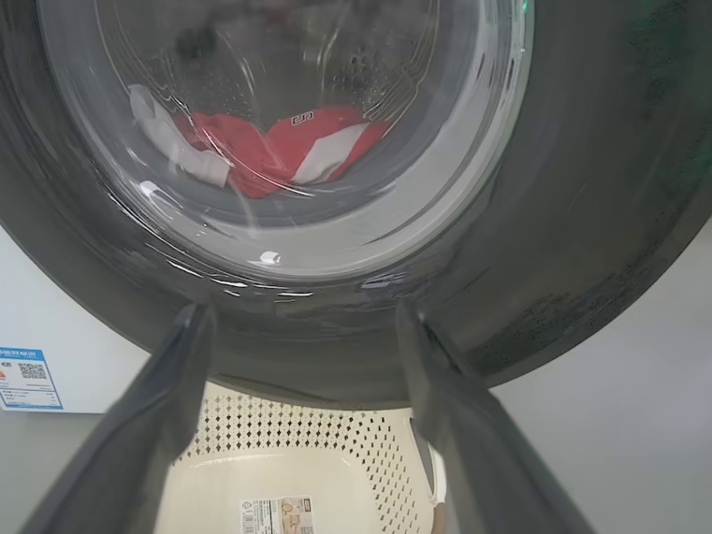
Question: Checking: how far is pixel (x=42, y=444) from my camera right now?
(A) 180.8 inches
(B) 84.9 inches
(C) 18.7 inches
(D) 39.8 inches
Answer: (C)

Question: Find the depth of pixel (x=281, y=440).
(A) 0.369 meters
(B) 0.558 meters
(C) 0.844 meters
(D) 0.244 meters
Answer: (B)

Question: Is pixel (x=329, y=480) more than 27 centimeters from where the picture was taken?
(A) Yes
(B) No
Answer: (A)

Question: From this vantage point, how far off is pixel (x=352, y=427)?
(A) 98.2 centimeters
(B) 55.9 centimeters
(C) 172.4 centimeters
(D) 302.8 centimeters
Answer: (B)

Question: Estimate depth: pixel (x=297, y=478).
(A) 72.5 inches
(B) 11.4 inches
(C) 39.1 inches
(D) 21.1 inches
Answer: (D)

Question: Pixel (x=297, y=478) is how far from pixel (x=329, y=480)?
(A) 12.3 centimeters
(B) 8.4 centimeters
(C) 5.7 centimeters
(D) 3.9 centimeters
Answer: (D)

